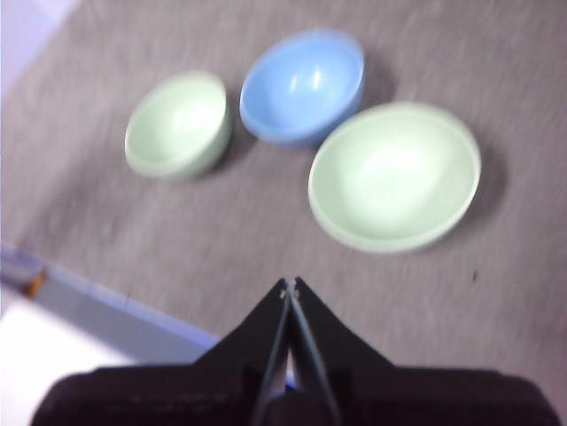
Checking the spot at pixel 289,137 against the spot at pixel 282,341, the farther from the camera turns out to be the spot at pixel 289,137.
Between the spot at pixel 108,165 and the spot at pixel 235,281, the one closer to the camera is the spot at pixel 235,281.
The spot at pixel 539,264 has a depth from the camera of 306 mm.
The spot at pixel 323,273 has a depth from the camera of 369 mm.
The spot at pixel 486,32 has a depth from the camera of 415 mm.
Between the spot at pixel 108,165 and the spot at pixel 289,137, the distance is 301 mm.
